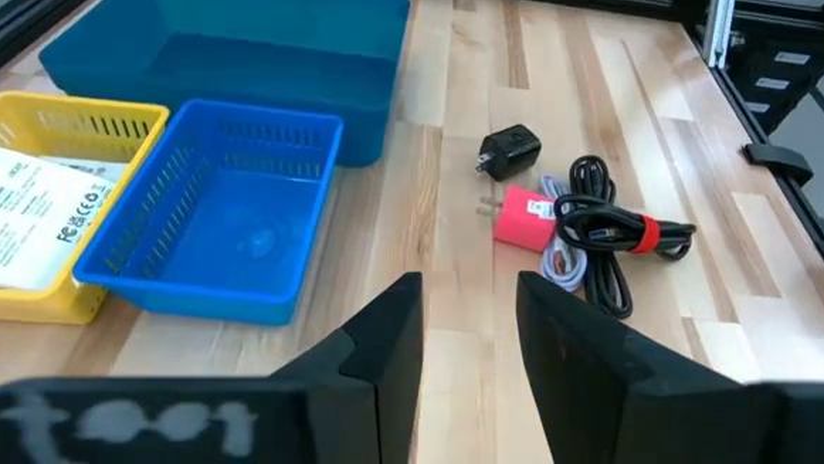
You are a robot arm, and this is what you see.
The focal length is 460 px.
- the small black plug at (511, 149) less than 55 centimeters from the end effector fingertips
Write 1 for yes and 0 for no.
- 1
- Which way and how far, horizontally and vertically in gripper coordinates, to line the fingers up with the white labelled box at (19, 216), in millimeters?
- left: 240 millimeters / down: 32 millimeters
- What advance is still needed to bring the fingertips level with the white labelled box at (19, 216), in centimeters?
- 13.9 centimeters
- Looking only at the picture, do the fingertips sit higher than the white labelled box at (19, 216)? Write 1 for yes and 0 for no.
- 0
